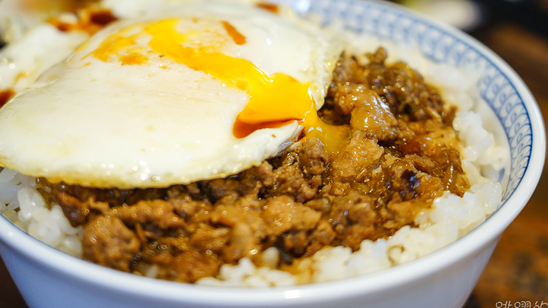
**Question:** Guess how far the runny egg yolk is from the lens. Give it in mm.
**Answer:** The camera is 127 mm from the runny egg yolk.

**Question:** What's the as-the-crow-flies distance from the fried egg seen at (156, 91) to the minced pork topping seen at (290, 187)? Give it in mm.
**Answer:** My estimate is 33 mm.

